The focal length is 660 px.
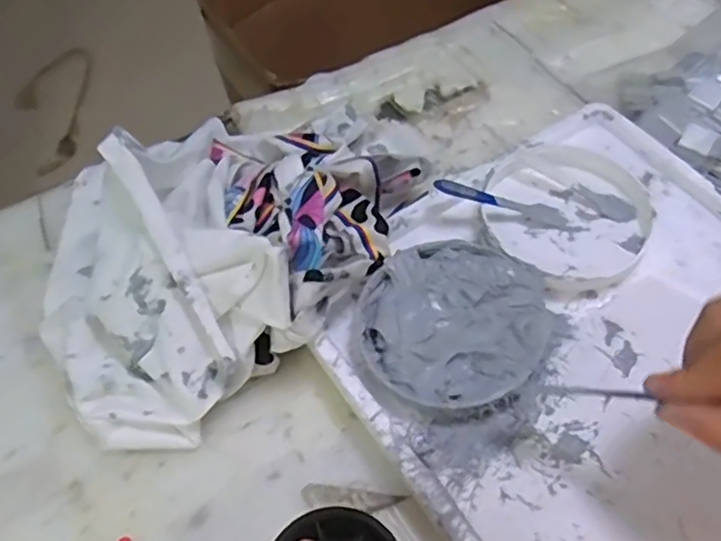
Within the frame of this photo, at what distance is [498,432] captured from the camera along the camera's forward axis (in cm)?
33.0

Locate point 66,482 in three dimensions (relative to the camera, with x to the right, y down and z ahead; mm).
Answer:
(-148, 107, 342)

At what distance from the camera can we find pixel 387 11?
3.536 ft

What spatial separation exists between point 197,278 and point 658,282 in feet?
0.833

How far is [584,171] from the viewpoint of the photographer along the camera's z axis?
411 millimetres

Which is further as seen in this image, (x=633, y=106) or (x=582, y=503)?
(x=633, y=106)

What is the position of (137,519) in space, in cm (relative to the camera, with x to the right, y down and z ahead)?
(-10.9, 12.2, 33.1)

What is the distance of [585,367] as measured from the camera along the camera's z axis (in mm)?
346

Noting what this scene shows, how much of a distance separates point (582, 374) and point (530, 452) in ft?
0.171

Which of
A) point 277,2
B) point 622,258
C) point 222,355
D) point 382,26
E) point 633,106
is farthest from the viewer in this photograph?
point 382,26

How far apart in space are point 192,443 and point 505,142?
0.280 meters

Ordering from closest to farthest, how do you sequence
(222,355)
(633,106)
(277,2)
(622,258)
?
1. (222,355)
2. (622,258)
3. (633,106)
4. (277,2)

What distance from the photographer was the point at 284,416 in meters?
0.356

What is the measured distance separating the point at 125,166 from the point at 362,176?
12.9cm

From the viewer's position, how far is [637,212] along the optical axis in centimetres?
39.2

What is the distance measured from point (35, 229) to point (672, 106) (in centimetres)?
42.9

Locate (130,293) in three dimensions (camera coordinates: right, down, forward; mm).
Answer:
(-119, 12, 351)

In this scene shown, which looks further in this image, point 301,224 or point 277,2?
point 277,2

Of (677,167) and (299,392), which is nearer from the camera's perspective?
(299,392)

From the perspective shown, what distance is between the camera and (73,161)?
143.3cm

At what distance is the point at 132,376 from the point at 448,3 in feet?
3.131

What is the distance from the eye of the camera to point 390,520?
325 mm

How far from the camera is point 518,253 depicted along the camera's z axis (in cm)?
38.8
